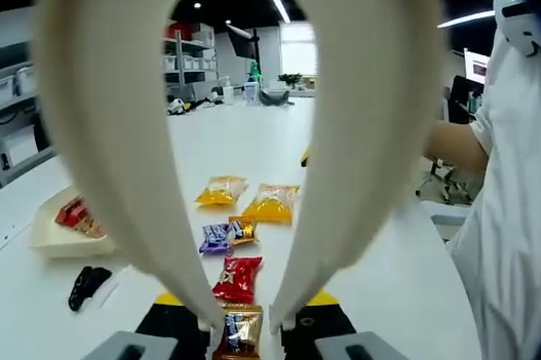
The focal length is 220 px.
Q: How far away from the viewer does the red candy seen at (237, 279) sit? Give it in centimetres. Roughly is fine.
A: 14 cm
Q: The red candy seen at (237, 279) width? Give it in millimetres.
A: 25 mm
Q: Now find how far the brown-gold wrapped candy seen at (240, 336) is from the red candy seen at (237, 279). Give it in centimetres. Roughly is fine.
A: 4 cm
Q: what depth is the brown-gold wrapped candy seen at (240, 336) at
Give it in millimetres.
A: 106 mm
